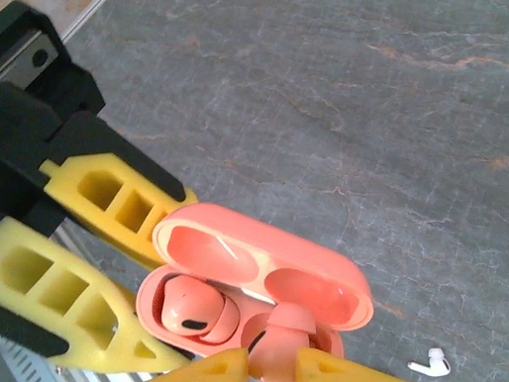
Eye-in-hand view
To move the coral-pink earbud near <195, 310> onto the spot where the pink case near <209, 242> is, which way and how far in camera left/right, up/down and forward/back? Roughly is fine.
0 centimetres right, then 2 centimetres up, then 0 centimetres forward
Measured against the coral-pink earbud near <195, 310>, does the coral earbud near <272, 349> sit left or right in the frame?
right
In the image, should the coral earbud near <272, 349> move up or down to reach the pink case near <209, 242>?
up
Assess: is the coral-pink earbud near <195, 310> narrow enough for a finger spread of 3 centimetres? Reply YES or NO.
YES
